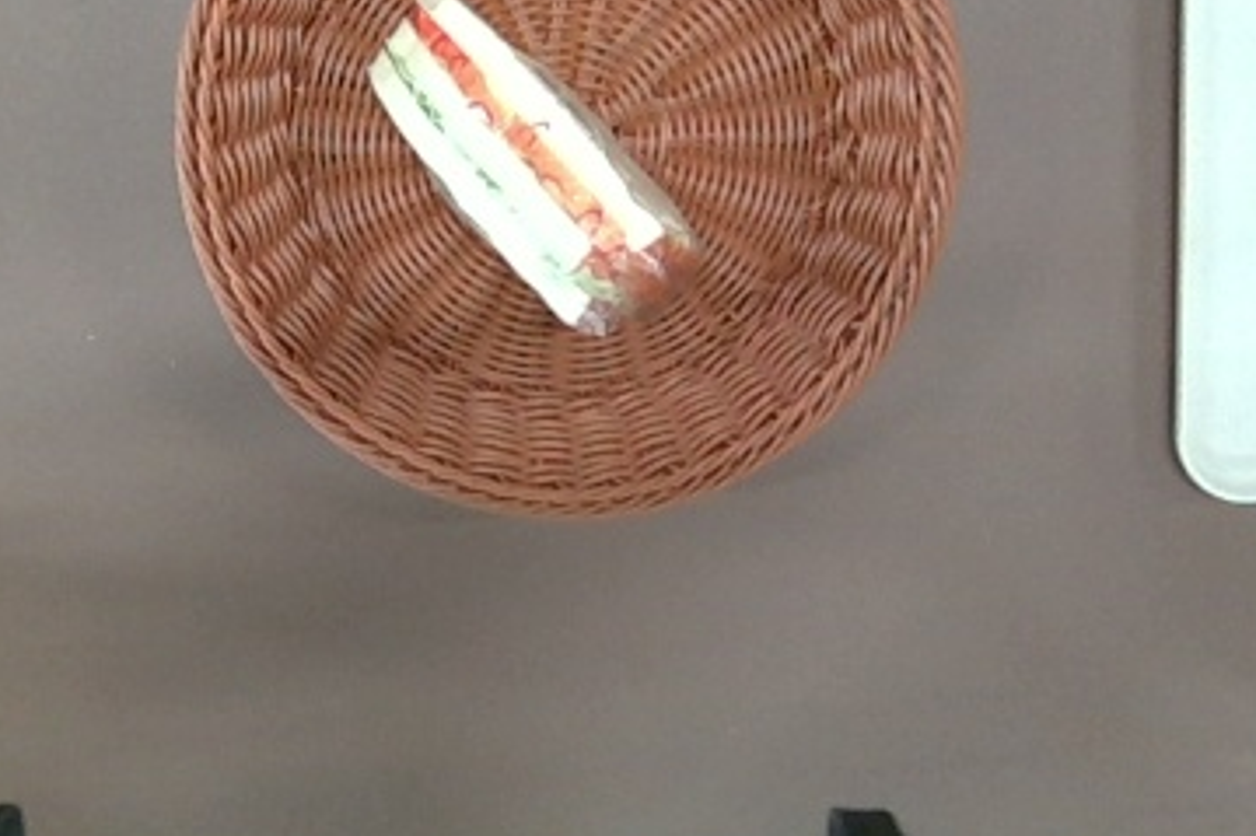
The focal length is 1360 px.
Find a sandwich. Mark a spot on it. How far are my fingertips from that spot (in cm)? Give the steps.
Where the fingertips would meet: pixel (437, 830), depth ≈ 16.3 cm
Sandwich: pixel (523, 155), depth ≈ 46.5 cm
Forward = object depth − fingertip depth = 46.5 − 16.3 = 30.2 cm
Right of the fingertips ≈ 0.7 cm
Down from the fingertips ≈ -13.5 cm
Distance = √(forward² + right² + down²) = √(30.2² + 0.7² + (-13.5)²) = 33.1 cm
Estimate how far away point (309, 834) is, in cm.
65.1
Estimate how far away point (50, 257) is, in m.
0.58
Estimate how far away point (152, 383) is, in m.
0.59
